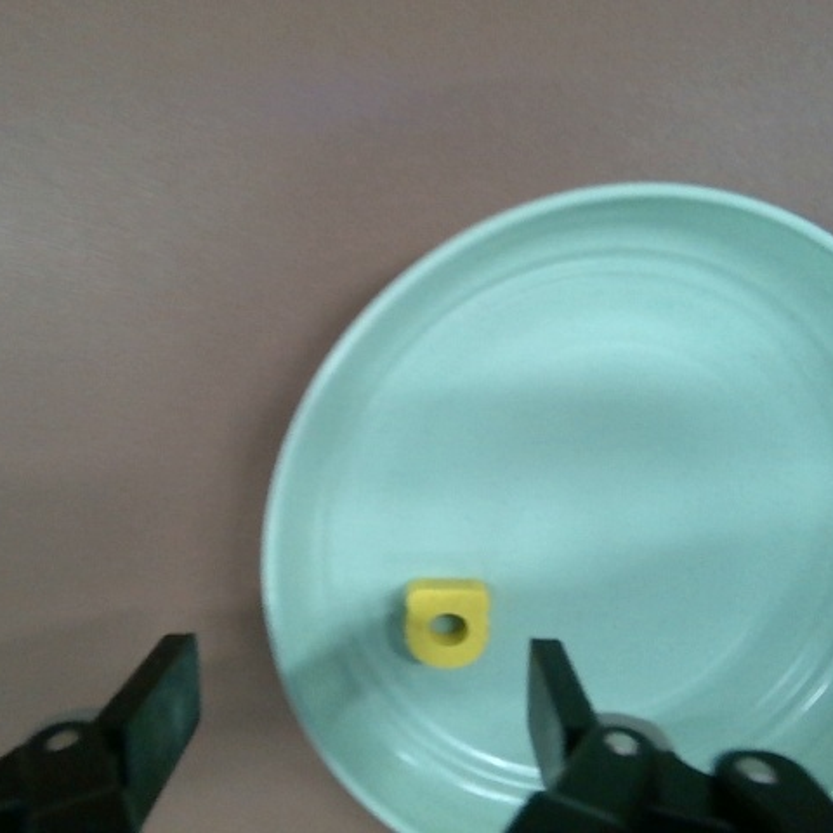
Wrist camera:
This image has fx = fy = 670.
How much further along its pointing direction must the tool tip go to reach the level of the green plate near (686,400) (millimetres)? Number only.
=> 38
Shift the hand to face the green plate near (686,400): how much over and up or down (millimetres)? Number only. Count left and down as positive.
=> (-91, -61)
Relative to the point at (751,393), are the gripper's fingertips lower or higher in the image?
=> lower
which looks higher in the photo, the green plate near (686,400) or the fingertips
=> the green plate near (686,400)
